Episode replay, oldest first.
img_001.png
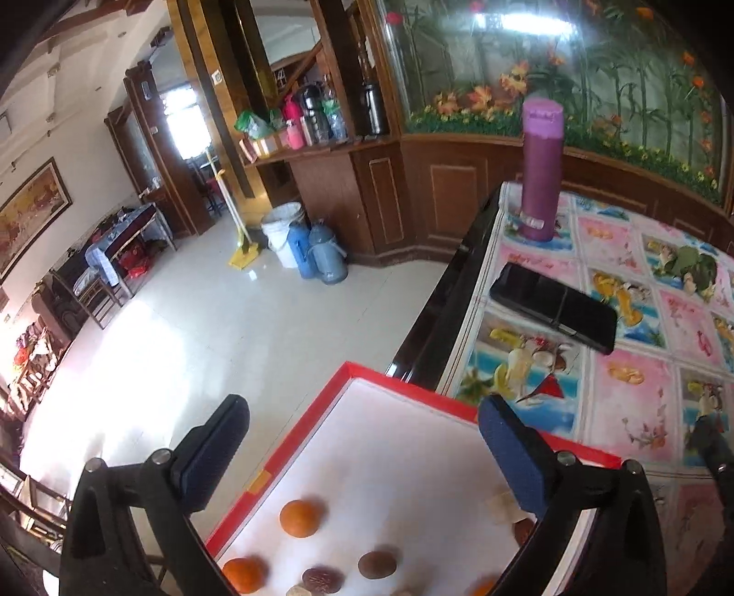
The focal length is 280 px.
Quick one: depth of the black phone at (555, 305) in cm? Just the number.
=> 27.0
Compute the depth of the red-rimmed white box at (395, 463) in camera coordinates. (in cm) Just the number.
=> 20.1
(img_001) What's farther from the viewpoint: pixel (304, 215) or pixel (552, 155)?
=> pixel (304, 215)
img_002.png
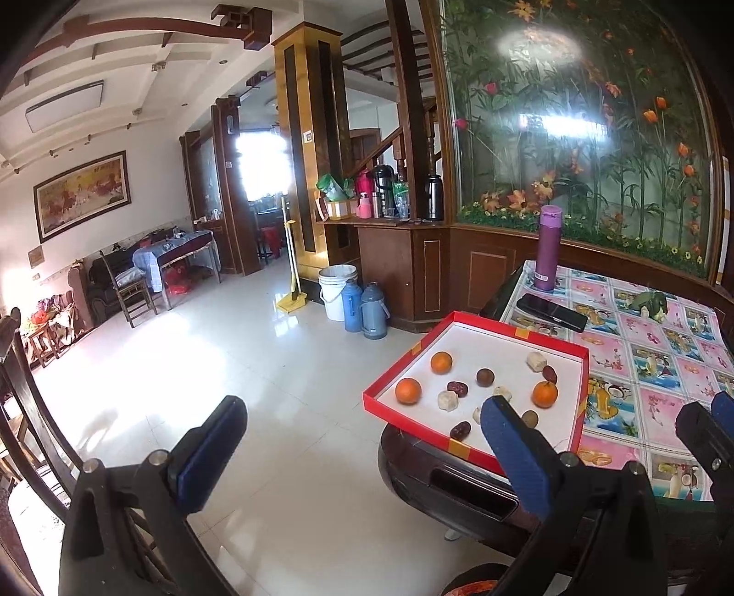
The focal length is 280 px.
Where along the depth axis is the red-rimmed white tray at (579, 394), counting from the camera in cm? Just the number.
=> 30.0
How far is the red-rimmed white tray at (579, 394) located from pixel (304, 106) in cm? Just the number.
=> 238.6
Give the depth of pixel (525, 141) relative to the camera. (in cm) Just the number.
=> 115.2
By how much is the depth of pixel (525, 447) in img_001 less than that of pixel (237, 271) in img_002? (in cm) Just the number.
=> 356.9
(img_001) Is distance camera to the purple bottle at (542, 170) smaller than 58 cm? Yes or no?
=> Yes
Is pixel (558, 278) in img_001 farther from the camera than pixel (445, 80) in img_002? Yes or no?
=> No
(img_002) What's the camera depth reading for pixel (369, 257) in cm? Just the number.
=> 191.7
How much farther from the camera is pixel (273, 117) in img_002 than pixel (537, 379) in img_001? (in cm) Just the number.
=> 380.1
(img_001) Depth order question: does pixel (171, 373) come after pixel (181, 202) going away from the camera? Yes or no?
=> No
